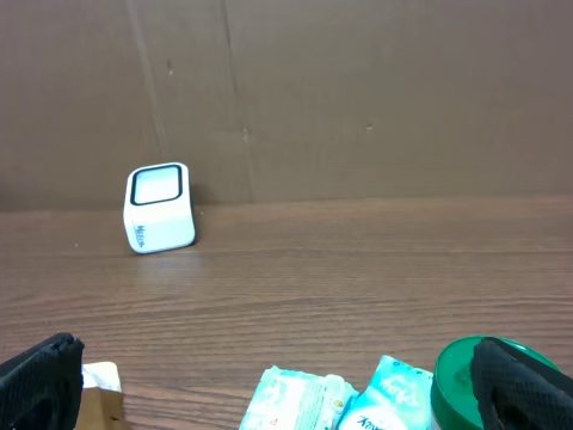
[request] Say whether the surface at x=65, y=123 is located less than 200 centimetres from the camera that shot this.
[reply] Yep.
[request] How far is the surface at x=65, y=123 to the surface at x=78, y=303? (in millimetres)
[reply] 365 millimetres.
